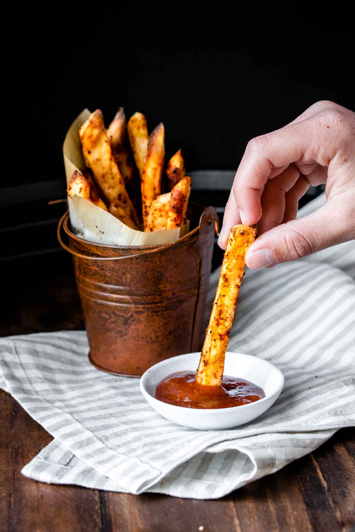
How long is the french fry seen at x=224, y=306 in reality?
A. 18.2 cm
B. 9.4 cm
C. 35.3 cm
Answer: B
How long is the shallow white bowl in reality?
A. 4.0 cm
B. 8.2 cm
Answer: B
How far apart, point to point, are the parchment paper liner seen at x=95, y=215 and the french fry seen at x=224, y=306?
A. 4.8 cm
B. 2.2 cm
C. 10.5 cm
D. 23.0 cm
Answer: C
